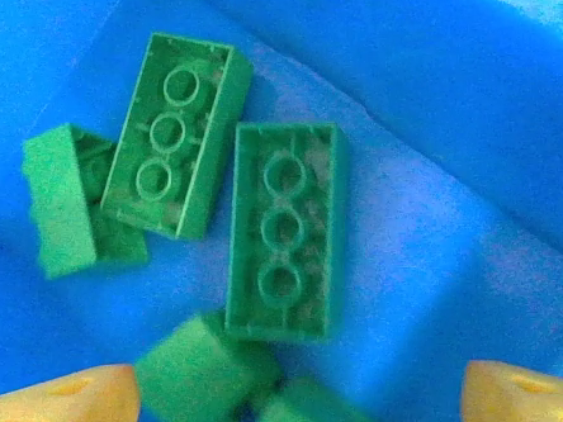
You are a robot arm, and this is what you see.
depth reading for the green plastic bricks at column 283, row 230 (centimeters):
15
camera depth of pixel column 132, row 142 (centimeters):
17
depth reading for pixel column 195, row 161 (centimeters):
17
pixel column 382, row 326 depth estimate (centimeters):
16
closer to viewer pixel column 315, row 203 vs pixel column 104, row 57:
pixel column 315, row 203
